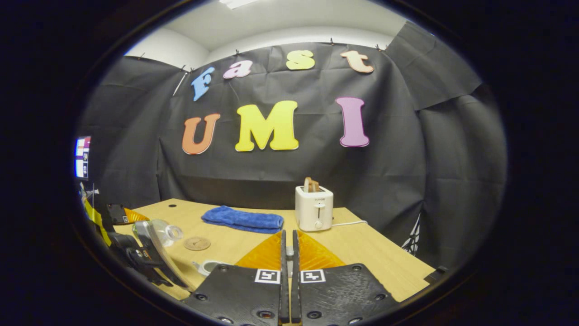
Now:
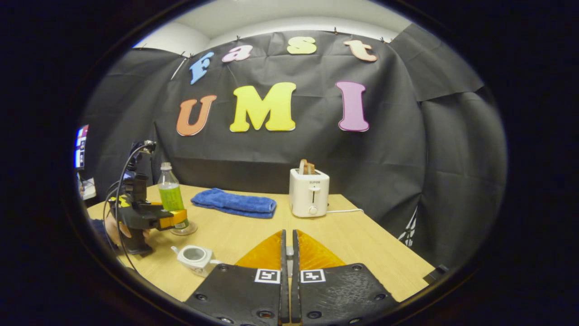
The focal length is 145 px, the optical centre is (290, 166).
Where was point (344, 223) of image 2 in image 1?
[348, 236]
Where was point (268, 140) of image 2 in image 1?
[273, 159]
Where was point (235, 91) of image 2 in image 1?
[238, 110]
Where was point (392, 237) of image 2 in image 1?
[395, 245]
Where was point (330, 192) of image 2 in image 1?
[334, 206]
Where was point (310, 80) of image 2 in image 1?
[311, 97]
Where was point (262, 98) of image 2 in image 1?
[265, 117]
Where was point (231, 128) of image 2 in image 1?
[237, 148]
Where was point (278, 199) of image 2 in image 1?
[285, 215]
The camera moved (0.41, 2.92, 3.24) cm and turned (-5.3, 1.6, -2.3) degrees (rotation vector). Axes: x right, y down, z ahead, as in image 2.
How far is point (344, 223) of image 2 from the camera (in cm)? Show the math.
Same point in image 1: (348, 236)
Lens distortion: too large to triangulate
Estimated depth ≈ 40.0 cm
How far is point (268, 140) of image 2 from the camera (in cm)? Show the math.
Same point in image 1: (273, 159)
Lens distortion: small
With the camera's turn undone = (273, 159) rotated by (5.3, -1.6, 2.3) degrees = (269, 145)
Disparity in y = 145 − 140 = 5 px, too small to triangulate
Estimated depth ≈ 67.8 cm
